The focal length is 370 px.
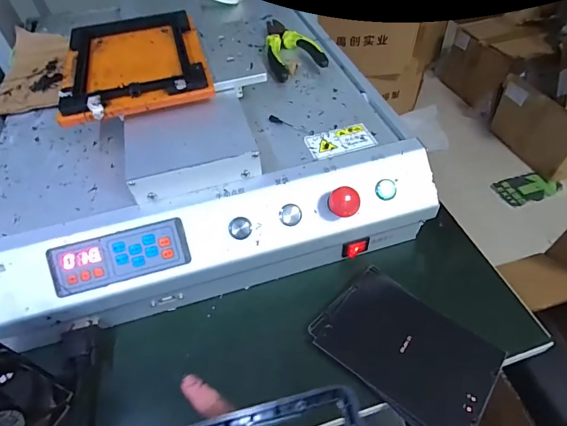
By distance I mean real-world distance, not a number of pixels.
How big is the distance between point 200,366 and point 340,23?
136.6cm

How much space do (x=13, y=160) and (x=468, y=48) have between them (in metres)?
1.940

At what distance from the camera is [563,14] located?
1626 millimetres

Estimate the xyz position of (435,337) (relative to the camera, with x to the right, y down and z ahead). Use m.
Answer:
(0.153, 0.126, 0.374)

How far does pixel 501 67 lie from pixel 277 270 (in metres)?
1.675

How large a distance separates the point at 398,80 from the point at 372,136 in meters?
1.421

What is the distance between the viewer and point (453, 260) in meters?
0.430

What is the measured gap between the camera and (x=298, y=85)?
46.4 centimetres

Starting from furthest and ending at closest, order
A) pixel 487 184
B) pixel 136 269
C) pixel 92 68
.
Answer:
pixel 487 184, pixel 92 68, pixel 136 269

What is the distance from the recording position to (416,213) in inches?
14.92

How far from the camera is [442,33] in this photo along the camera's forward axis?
1960 millimetres

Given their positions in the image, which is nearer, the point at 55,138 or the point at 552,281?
the point at 55,138

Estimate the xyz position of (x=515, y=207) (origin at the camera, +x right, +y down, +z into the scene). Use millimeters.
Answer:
(908, -20, 1451)

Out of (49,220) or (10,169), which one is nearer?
(49,220)

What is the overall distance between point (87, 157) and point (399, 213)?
0.330 meters

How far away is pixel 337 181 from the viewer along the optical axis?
362 millimetres

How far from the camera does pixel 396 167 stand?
0.371 meters

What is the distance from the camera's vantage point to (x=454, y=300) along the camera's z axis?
39.4 centimetres

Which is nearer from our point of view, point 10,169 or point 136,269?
point 136,269

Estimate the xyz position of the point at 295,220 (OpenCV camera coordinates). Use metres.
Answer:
(0.011, 0.007, 0.354)

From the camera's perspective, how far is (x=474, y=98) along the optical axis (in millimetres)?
1771

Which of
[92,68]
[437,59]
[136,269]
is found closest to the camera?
[136,269]

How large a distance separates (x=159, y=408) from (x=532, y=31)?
2.163 metres
